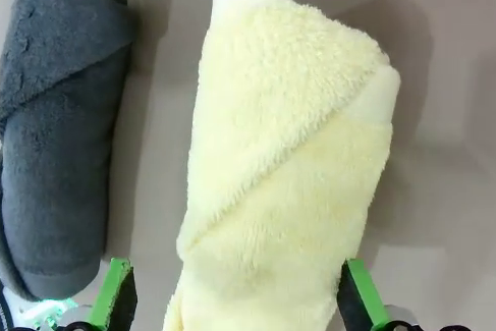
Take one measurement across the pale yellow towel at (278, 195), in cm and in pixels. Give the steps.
Actual size ≈ 6.9 cm
Endpoints: (187, 183), (368, 208)
Size in pixels = √((368 − 187)² + (208 − 183)²) = 183 px
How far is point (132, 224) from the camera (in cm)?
26.0
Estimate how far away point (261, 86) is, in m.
0.112
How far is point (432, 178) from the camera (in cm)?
15.8
